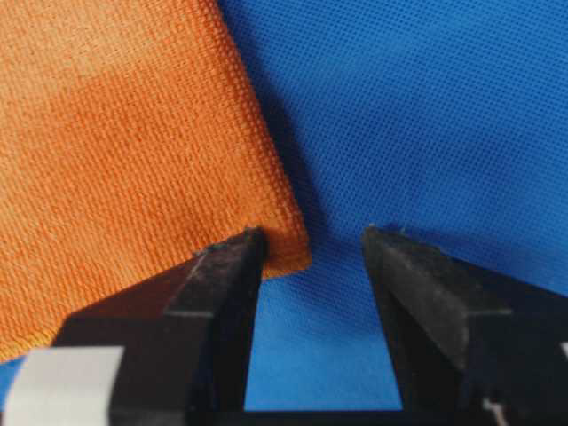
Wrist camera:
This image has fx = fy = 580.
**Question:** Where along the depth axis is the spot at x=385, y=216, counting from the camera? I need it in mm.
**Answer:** Approx. 174 mm

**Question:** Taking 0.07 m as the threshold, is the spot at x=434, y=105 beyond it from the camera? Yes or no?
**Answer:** Yes

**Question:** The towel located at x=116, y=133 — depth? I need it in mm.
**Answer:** Approx. 173 mm

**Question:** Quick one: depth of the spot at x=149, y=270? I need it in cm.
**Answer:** Approx. 17.6 cm

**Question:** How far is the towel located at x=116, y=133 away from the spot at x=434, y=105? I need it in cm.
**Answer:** Approx. 9.5 cm

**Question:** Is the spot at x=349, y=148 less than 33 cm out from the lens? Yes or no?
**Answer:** Yes

